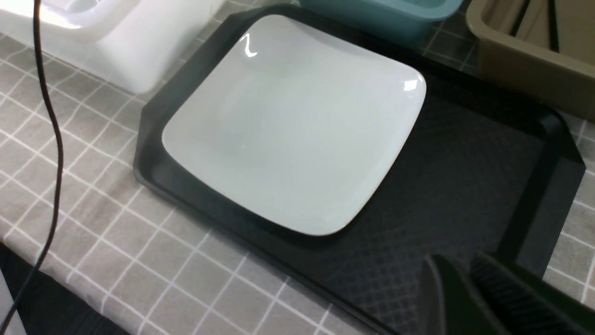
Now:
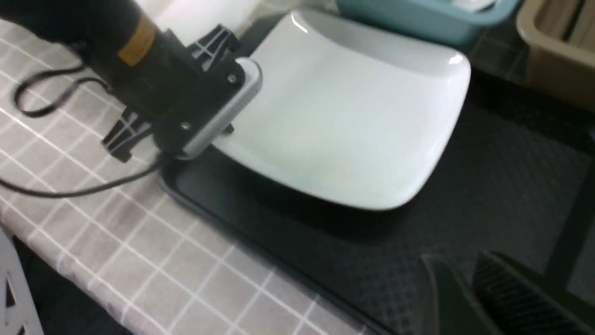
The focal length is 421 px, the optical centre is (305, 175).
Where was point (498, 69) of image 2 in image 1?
[453, 57]
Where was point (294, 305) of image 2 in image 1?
[265, 286]
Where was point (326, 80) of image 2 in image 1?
[291, 73]
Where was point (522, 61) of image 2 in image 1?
[475, 52]
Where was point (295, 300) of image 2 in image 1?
[267, 282]
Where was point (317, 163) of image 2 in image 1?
[285, 153]
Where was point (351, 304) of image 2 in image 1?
[320, 283]
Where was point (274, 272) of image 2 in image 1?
[247, 257]
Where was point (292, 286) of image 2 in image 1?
[264, 270]
